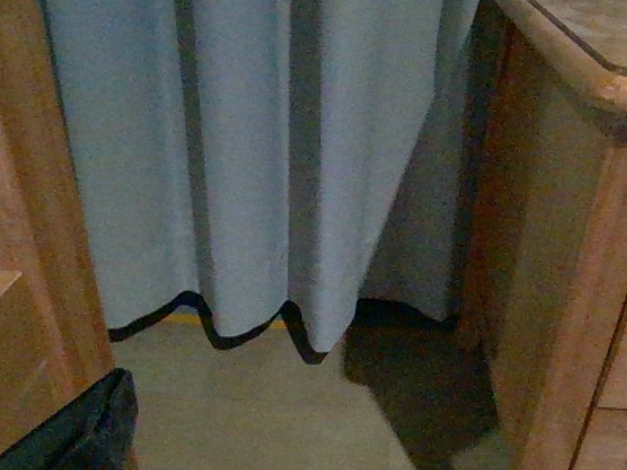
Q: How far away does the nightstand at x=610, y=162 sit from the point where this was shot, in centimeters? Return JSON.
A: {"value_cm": 35.4}
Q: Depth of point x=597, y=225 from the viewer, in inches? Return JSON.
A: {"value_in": 14.7}
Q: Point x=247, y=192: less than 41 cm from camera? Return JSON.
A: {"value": false}
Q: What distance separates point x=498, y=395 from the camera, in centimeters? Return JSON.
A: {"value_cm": 61.1}
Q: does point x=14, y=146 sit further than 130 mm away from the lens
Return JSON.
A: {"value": true}
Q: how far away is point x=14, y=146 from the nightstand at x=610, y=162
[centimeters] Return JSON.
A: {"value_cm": 32.4}
